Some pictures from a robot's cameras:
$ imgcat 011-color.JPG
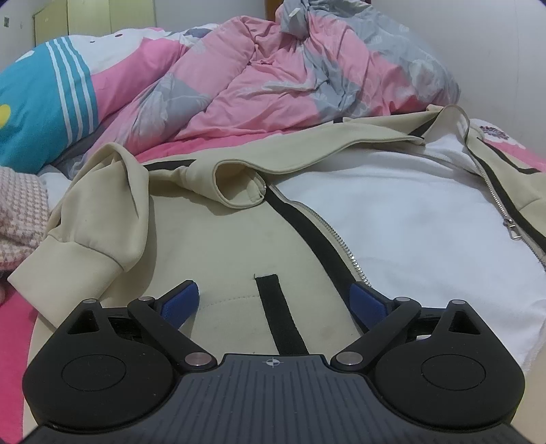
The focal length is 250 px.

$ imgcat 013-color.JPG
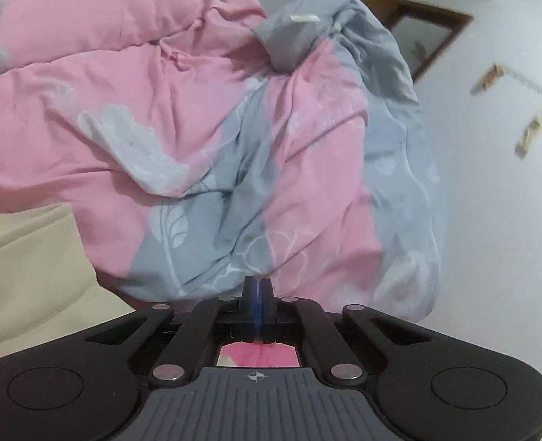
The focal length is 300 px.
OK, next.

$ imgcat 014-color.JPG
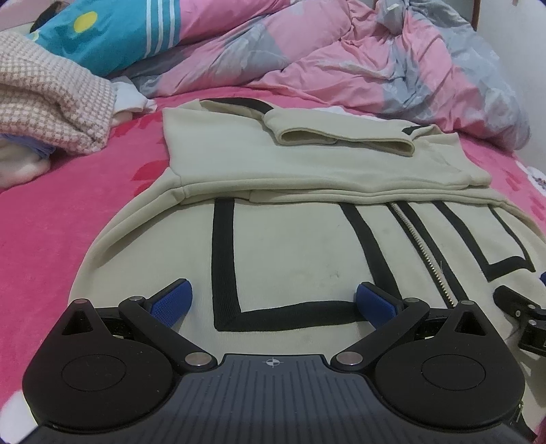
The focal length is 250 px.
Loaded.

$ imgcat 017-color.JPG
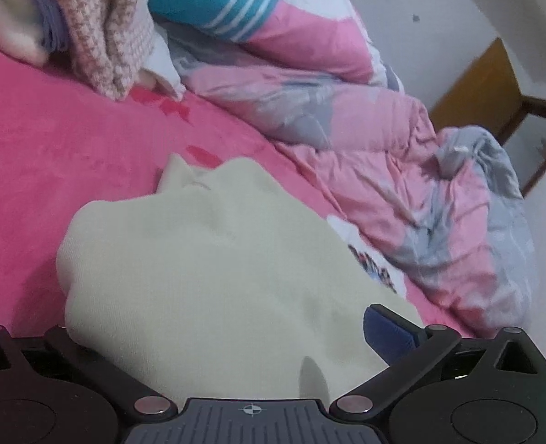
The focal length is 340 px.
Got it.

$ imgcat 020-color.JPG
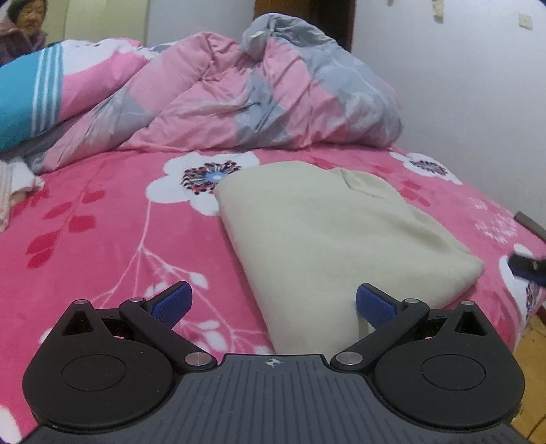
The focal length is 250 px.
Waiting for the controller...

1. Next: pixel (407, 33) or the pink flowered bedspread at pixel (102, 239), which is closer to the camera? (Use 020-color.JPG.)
pink flowered bedspread at pixel (102, 239)
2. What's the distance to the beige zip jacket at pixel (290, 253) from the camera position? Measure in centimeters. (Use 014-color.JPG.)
16
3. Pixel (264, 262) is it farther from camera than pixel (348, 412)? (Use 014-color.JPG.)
yes
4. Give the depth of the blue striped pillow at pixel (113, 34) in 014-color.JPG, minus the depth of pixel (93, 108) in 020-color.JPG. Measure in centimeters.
-14
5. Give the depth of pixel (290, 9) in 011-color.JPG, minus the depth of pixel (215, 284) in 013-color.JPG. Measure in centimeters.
27
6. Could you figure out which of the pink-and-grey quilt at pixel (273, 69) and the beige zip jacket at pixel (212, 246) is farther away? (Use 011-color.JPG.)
pink-and-grey quilt
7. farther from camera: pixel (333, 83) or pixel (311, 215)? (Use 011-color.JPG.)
pixel (333, 83)
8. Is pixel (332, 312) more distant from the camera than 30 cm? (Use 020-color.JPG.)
no
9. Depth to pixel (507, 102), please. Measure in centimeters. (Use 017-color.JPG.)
219
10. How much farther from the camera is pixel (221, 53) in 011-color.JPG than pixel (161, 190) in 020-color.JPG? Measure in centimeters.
15
